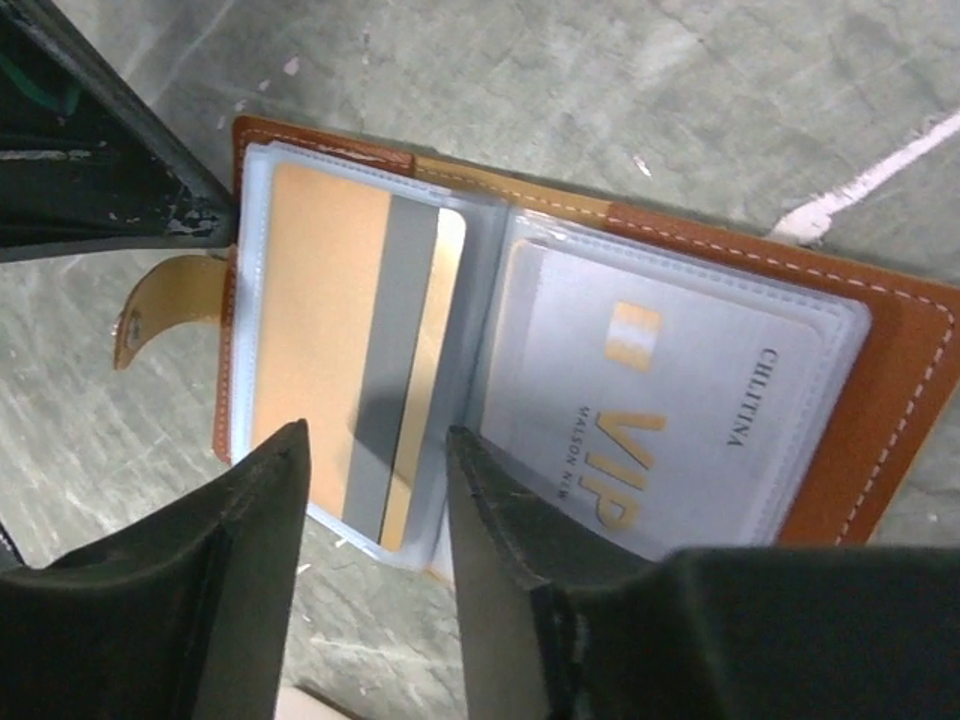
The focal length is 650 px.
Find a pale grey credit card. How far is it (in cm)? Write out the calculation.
Pixel: (668, 360)
Endpoints: (488, 359), (815, 447)
Span in the image = √((815 − 488)² + (447 − 359)²) = 339 px
Physical span ≈ 5.9 cm
Depth = focal length × physical span / span in the image = 650 × 5.9 / 339 = 11.3 cm
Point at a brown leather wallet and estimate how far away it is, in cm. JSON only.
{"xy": [929, 329], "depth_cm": 9.7}
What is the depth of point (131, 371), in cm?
23.6
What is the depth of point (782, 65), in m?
0.102
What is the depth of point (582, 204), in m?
0.124
